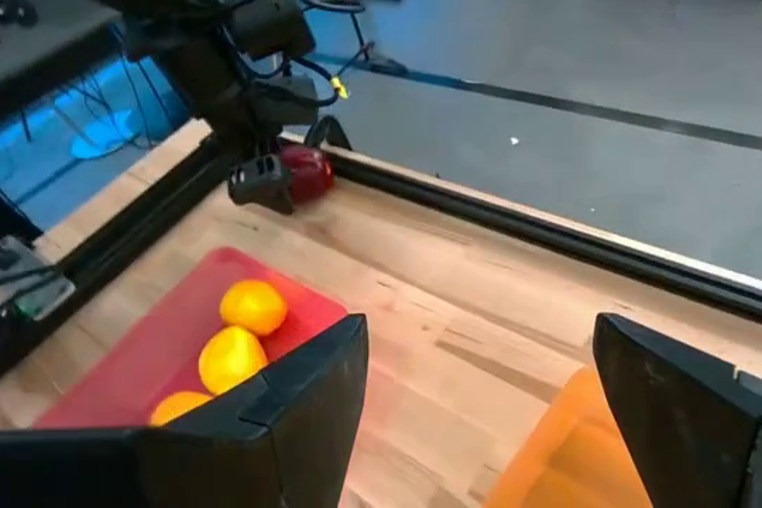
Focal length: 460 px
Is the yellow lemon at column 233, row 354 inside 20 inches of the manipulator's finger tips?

yep

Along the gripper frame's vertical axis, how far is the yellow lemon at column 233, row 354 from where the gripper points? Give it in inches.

The gripper should go 6.5 inches down.

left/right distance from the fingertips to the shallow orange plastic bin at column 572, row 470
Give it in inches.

I'd say 3.1 inches to the right.

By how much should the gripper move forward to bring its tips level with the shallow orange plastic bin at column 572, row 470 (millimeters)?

162 millimeters along the approach axis.

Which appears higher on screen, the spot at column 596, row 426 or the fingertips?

The fingertips are higher in the photo.

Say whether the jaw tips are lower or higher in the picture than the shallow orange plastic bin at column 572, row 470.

In the picture, the jaw tips appear higher than the shallow orange plastic bin at column 572, row 470.

